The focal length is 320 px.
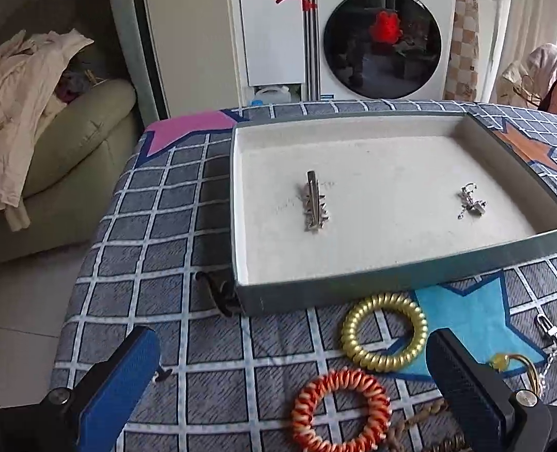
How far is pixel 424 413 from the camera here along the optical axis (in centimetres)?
14.1

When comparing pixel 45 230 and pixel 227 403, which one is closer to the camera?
pixel 227 403

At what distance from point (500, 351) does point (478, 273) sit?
0.213ft

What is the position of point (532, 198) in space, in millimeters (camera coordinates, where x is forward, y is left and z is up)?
(245, -254, 30)

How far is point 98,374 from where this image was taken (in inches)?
2.88

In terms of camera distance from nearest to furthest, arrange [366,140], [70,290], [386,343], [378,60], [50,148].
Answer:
[386,343]
[366,140]
[50,148]
[70,290]
[378,60]

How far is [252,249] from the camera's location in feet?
0.791

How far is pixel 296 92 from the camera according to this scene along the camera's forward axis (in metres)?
1.293

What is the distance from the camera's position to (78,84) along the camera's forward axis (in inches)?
32.19

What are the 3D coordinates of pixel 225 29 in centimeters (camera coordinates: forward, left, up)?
(82.6, 16.5, 59.7)

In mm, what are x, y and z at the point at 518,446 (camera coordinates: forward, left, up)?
(41, -51, -47)

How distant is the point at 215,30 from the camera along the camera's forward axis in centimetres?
82.6

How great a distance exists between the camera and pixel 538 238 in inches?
7.30

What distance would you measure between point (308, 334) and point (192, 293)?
8.9cm

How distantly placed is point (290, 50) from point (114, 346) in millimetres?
1262

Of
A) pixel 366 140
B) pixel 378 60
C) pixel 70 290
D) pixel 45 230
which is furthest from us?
pixel 378 60

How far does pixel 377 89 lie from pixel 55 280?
146.5 centimetres

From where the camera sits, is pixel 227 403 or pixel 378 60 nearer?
pixel 227 403

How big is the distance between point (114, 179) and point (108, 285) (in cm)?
72.2

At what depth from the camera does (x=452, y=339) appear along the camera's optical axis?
0.287 feet

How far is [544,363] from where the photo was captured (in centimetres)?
14.6

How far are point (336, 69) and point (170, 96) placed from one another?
2.149 feet

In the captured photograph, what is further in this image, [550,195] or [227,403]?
[550,195]
